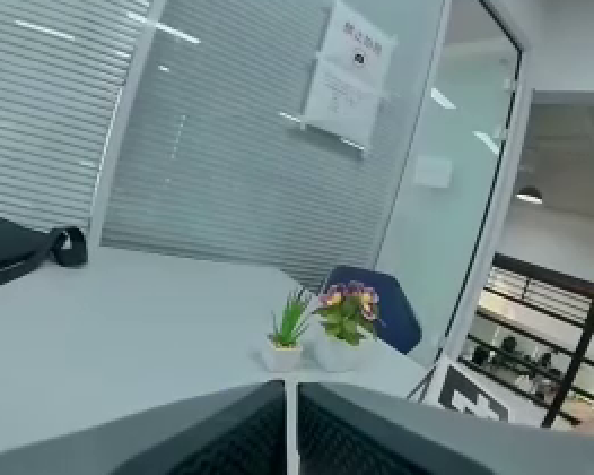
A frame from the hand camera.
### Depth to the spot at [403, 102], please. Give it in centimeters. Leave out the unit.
128.5

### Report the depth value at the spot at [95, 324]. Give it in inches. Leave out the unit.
18.4

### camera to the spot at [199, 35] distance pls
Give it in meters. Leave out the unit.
0.833

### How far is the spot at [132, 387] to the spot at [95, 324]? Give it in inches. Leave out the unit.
6.2

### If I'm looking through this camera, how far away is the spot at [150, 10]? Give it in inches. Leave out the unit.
28.9

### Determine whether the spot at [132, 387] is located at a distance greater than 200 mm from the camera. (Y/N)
Y.

